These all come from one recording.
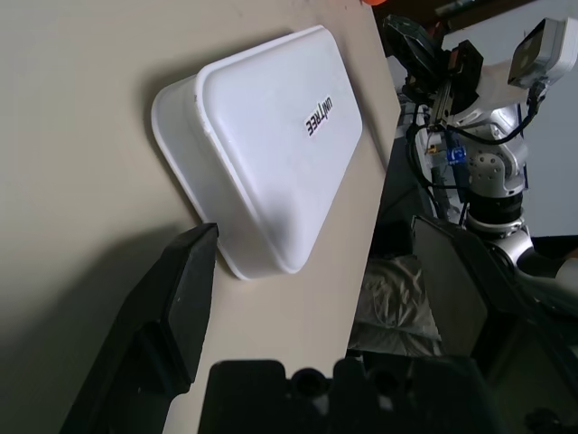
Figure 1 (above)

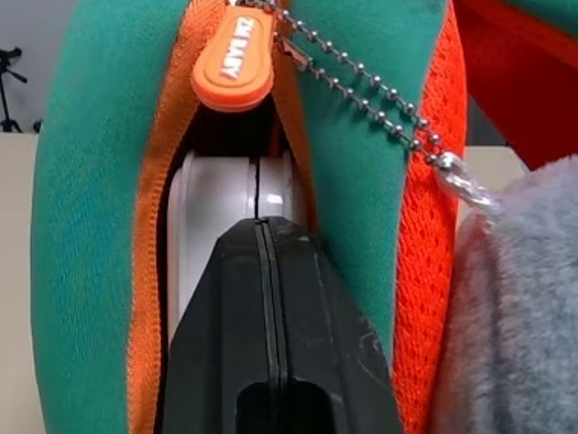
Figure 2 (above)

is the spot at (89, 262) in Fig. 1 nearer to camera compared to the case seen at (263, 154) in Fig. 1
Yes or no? Yes
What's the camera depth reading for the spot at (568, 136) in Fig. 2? I'd estimate 15.6cm.
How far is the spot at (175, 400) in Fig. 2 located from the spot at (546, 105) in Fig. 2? Around 12.2cm, point to point.
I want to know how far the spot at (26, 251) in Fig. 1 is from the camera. It's about 9.7cm away.
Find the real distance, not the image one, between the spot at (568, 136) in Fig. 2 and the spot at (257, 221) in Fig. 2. Roughly 9.0cm.
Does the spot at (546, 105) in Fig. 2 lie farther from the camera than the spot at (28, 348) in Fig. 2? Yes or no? No
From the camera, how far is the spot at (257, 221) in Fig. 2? The depth is 10.9cm.
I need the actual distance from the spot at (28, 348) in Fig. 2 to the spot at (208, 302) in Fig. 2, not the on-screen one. It's about 29.4cm.
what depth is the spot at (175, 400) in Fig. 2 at Looks like 7.3cm.
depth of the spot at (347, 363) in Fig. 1 Its depth is about 6.6cm.
